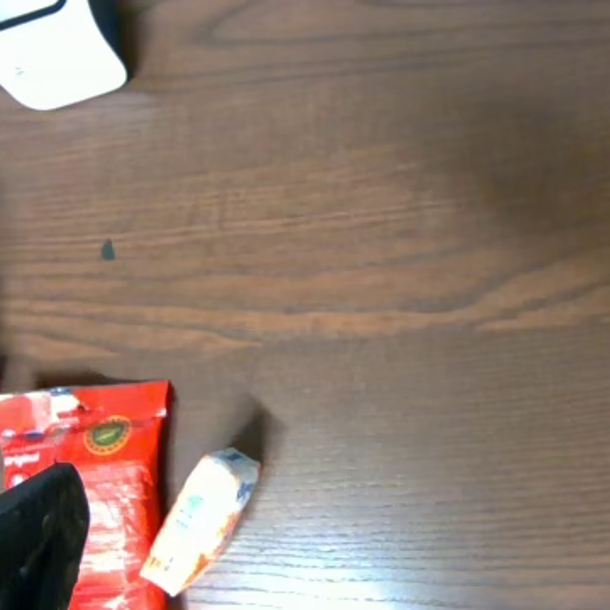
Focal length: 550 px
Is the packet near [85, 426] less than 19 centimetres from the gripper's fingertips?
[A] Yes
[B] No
B

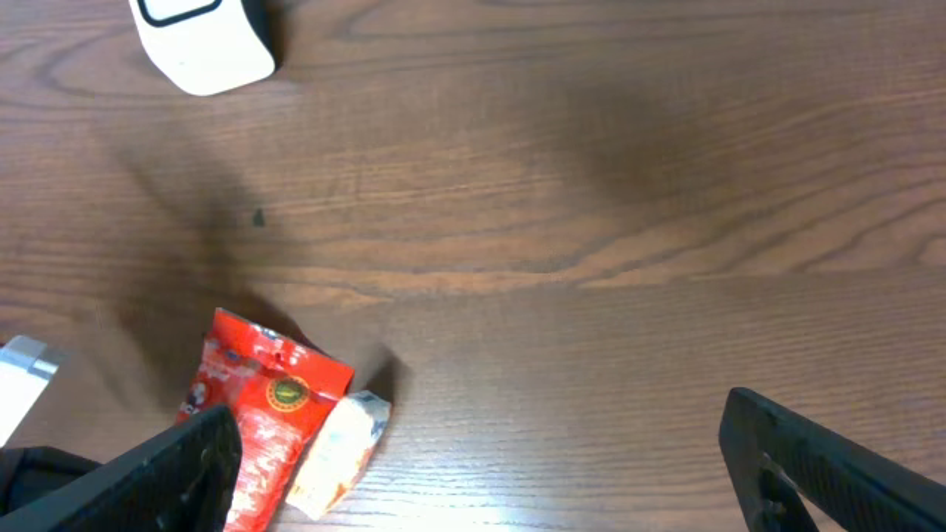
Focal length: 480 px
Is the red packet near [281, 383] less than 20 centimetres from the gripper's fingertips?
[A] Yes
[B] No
B

